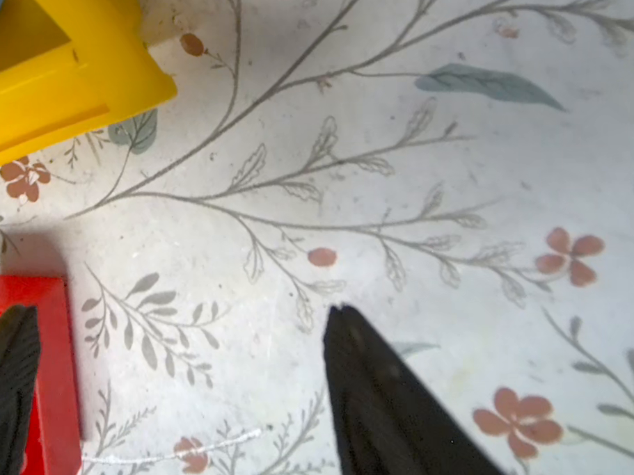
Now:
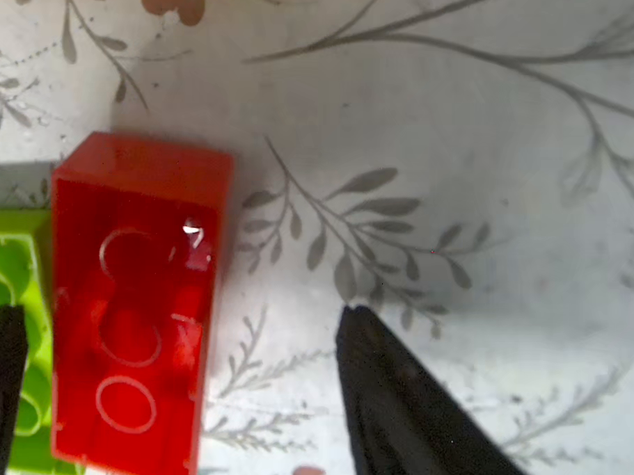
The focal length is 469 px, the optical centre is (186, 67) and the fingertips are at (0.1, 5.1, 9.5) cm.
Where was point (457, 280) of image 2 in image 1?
[210, 343]
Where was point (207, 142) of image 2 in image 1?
[53, 270]
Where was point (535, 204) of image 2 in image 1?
[236, 285]
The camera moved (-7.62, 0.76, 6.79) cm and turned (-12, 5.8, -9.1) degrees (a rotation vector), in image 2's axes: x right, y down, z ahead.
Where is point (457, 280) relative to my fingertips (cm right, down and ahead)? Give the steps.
Match in image 1: (210, 343)
Lens distortion: small
Without the rotation = (210, 343) rotated by (12, -5.8, 9.1) degrees = (130, 222)
Shift in x = 130 - 457 = -327 px
Pixels from centre = 130 - 186 = -56 px
Depth = (focal length * move right - pixels from centre * move ahead) / shift = (469 * (-7.62) - (-56) * 6.79) / (-327) = (-3573.78 - (-380.24)) / (-327) = -3193.54 / (-327) = 9.8 cm
Right of the camera: about 5.7 cm
Down from the camera: about 4.2 cm
Offset = (right, down, depth) - fingertips = (5.7, 4.2, 9.8) - (0.1, 5.1, 9.5) = (5.6, -0.9, 0.3) cm
Between the fingers? no
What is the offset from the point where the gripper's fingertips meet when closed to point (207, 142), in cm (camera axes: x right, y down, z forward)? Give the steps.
Match in image 1: (53, 270)
Lens distortion: small
Without the rotation = (53, 270) rotated by (12, -5.8, 9.1) degrees = (-13, 141)
Shift in x = -13 - 207 = -220 px
Pixels from centre = -13 - 186 = -199 px
Depth = (focal length * move right - pixels from centre * move ahead) / shift = (469 * (-7.62) - (-199) * 6.79) / (-220) = (-3573.78 - (-1351.21)) / (-220) = -2222.57 / (-220) = 10.1 cm
Right of the camera = (x - centre x) * depth / focal length = (207 - 186) * 10.1 / 469 = 0.5 cm
Down from the camera = (y - centre y) * depth / focal length = (142 - 67) * 10.1 / 469 = 1.6 cm
Offset = (right, down, depth) - fingertips = (0.5, 1.6, 10.1) - (0.1, 5.1, 9.5) = (0.4, -3.5, 0.6) cm
Between the fingers? no
